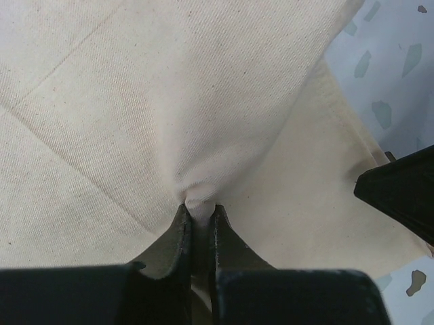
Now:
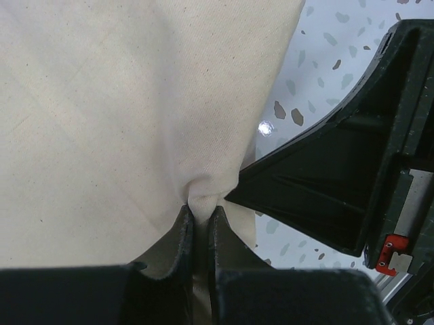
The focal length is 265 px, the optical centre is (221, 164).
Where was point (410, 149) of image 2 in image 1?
moved
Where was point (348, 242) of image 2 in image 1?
moved
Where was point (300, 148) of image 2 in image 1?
moved
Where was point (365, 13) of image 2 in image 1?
out of view
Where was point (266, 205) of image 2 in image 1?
moved
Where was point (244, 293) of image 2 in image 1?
on the gripper
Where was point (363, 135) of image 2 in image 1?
moved
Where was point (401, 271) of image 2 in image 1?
moved
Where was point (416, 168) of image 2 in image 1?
out of view
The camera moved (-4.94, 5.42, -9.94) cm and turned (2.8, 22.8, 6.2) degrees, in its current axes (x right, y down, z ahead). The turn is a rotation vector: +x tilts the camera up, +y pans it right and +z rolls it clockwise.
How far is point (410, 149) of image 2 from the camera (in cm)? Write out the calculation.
Match in image 1: it moved, so can't triangulate
Depth ≈ 9.9 cm
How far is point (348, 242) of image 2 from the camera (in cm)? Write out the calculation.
Match in image 1: it moved, so can't triangulate
Depth ≈ 12.6 cm
